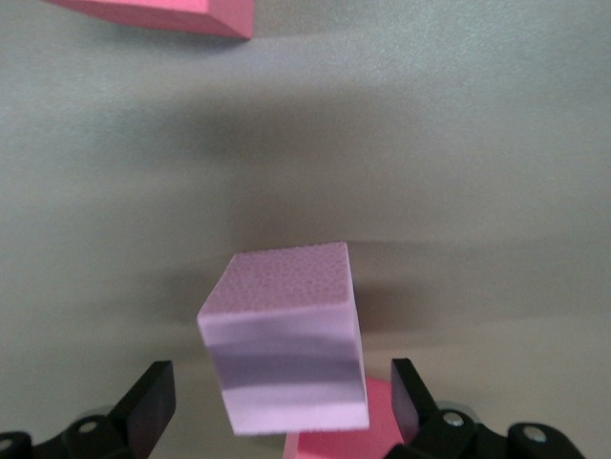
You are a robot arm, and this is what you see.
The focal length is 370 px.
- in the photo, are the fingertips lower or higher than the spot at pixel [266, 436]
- Higher.
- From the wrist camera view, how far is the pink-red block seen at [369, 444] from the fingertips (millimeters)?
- 63 millimetres.
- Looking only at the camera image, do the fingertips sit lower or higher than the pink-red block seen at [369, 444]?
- Higher.
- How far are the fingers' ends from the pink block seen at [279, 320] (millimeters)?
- 42 millimetres.
